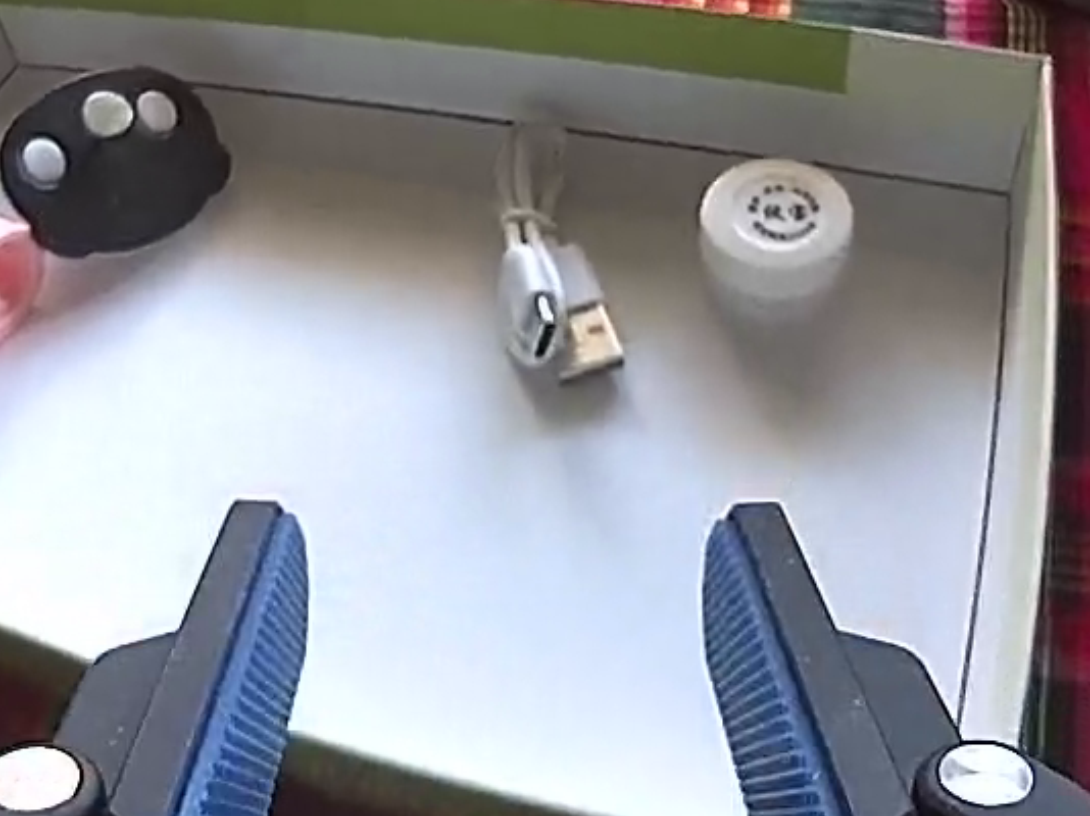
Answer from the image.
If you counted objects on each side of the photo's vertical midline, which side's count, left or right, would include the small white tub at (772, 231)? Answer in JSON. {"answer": "right"}
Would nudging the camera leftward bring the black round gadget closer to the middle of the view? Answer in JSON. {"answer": "yes"}
